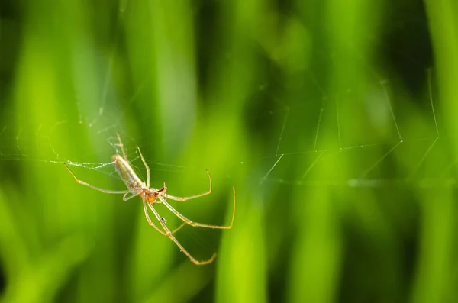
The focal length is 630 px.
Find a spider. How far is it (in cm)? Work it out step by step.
Position in the image: (155, 198)
Endpoints: (63, 164), (214, 253)
Apparent size = sqrt((214 - 63)**2 + (253 - 164)**2) = 175 px
Physical size ~ 2.9 cm
Distance = focal length * physical size / apparent size = 630 * 2.9 / 175 = 10.4 cm
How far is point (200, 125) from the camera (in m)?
0.108
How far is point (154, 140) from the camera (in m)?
0.105
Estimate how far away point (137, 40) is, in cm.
10.8
